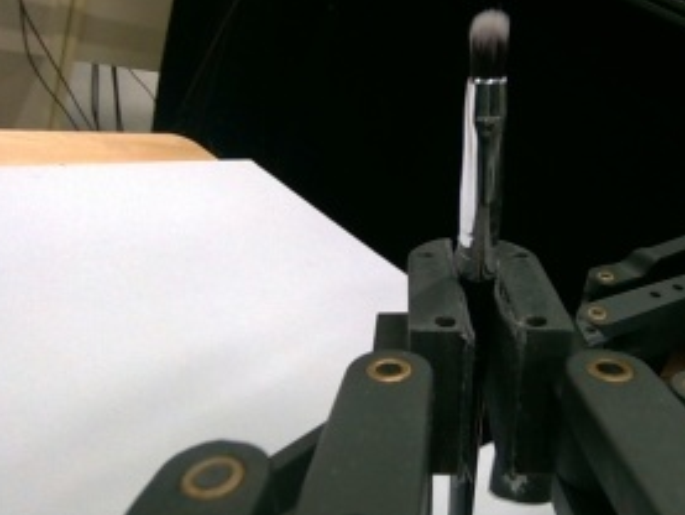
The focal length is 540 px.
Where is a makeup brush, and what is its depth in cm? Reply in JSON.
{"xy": [490, 25], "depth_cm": 8.1}
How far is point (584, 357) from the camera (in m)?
0.075
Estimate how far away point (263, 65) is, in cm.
140.9
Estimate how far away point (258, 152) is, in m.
1.537
